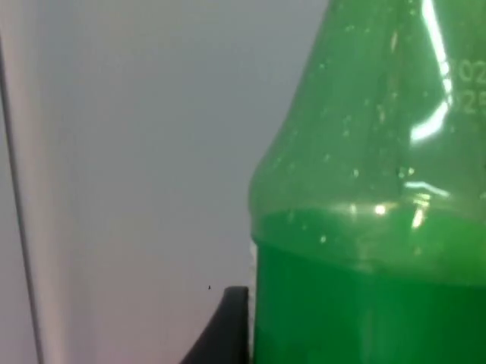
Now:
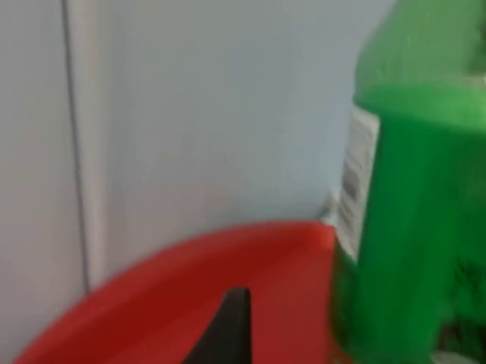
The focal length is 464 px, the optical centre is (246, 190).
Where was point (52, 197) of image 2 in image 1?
[1, 349]
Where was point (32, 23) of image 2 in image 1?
out of view
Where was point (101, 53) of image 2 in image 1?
[54, 202]
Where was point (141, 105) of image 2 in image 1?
[103, 246]
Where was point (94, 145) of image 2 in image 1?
[49, 292]
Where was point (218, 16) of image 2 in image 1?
[184, 155]
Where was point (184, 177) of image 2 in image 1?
[159, 314]
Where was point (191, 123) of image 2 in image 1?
[164, 258]
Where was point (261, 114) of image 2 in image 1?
[247, 241]
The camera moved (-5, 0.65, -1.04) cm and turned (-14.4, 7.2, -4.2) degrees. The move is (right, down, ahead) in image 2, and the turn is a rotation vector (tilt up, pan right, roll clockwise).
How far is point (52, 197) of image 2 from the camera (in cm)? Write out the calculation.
Match in image 1: (1, 349)
Lens distortion: small
Corrected for the turn = (1, 349) rotated by (14.4, -7.2, 4.2) degrees = (-72, 213)
Disparity in x = -72 − 52 = -124 px
Pixels from centre = -72 − 246 = -318 px
Depth = (focal length × move right − pixels from centre × move ahead) / disparity = (464 × (-5) − (-318) × (-1.04)) / (-124) = (-2320 − 330.72) / (-124) = -2650.72 / (-124) = 21.4 cm
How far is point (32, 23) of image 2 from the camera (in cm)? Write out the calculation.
Match in image 1: out of view, so can't triangulate
Depth ≈ 18.4 cm
